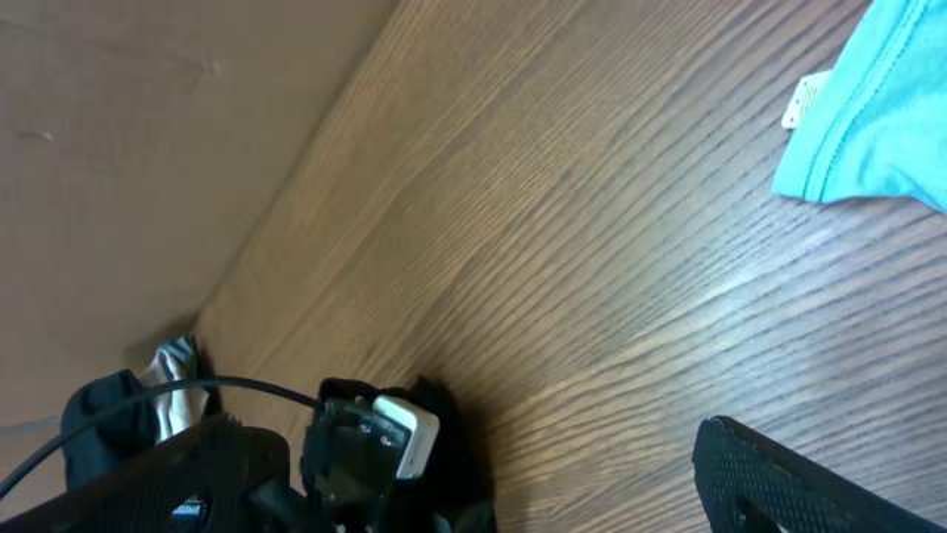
Q: Point the gripper at the blue garment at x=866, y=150: going by the camera picture, up or down?
A: Up
Q: From the wrist camera, does the blue garment show up left or right of the gripper?
A: Right
Q: At what distance from the camera does the blue garment appear? In centimeters, please.
A: 20.2 centimeters
